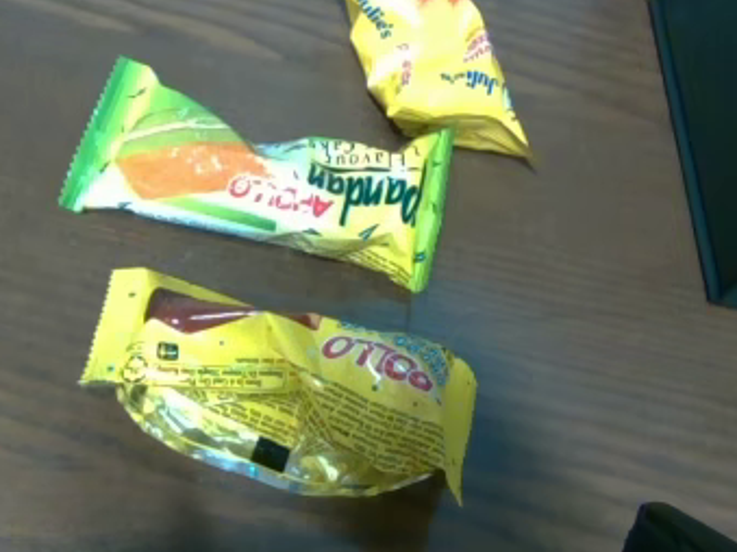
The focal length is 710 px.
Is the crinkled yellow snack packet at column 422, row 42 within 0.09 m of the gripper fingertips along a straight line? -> no
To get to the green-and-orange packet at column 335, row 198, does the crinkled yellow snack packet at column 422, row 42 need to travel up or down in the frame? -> down
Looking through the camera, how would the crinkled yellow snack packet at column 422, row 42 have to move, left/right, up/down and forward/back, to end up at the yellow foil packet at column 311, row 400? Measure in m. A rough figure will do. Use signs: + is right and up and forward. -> (-0.04, -0.12, -0.08)
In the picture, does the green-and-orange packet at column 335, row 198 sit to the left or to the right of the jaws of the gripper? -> right
